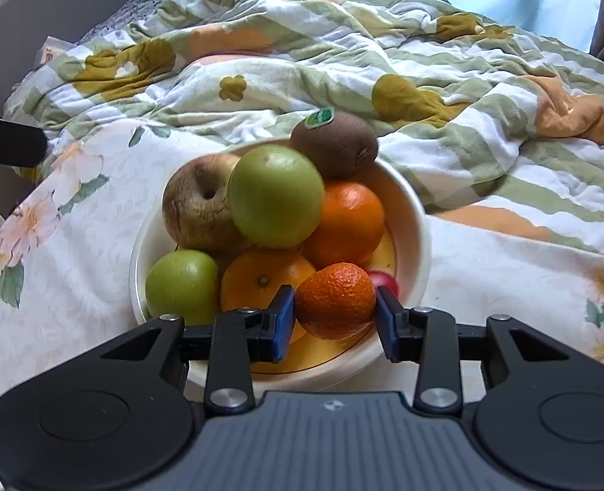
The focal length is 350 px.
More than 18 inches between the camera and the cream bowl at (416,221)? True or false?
False

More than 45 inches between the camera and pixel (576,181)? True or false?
False

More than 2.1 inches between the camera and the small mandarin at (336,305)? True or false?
True

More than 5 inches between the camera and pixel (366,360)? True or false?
True

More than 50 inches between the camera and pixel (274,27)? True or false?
False

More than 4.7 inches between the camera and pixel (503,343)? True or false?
False

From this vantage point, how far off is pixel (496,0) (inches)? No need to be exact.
~35 inches

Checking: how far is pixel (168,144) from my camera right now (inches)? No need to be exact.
~14 inches

